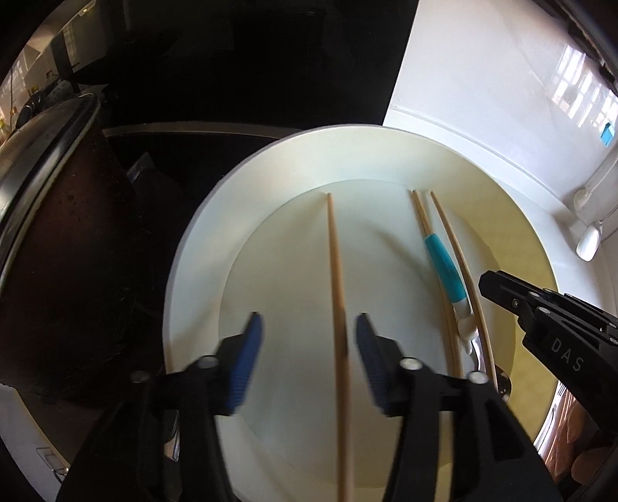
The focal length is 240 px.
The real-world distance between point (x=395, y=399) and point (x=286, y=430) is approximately 9.3 cm.
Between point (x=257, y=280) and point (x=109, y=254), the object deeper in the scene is point (x=257, y=280).
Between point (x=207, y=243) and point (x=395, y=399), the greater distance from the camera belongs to point (x=207, y=243).
